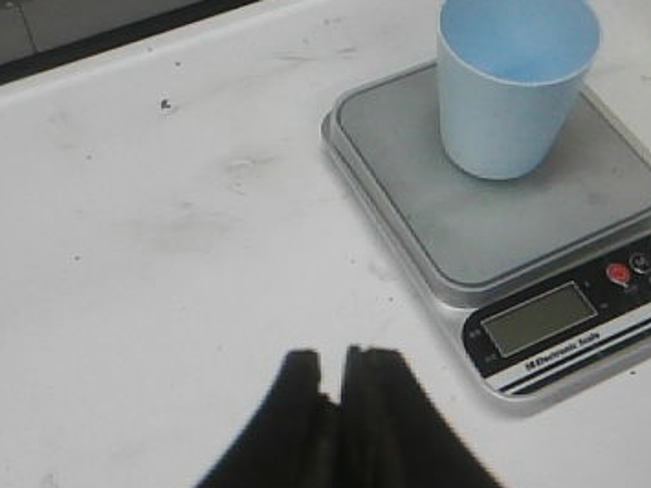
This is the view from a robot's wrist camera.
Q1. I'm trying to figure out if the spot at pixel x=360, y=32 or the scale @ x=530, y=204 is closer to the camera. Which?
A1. scale @ x=530, y=204

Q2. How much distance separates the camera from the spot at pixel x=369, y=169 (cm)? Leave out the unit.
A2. 46.7

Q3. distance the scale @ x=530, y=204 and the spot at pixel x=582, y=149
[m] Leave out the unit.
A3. 0.049

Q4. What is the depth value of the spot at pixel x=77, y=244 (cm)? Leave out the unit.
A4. 48.6

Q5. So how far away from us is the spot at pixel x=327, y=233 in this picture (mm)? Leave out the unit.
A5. 489

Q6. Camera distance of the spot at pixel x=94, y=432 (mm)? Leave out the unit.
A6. 425

